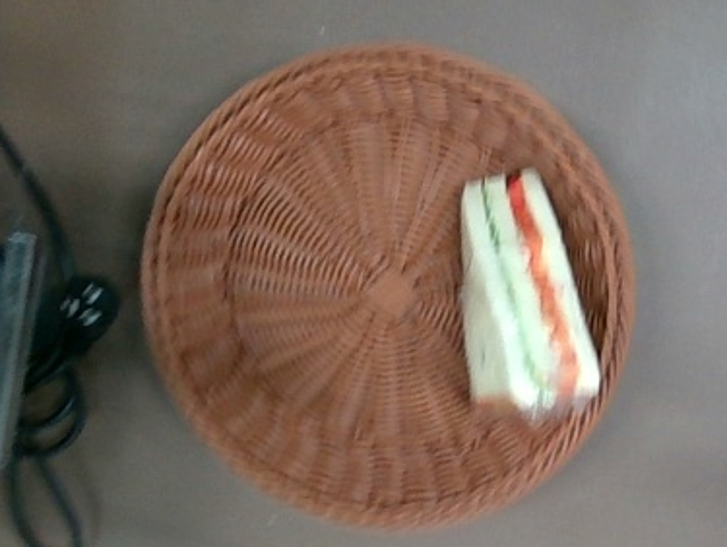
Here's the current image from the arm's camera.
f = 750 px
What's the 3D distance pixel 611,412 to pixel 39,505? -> 41.7 centimeters.
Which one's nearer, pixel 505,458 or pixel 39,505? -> Pixel 505,458.
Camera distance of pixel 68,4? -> 49.7 centimeters.
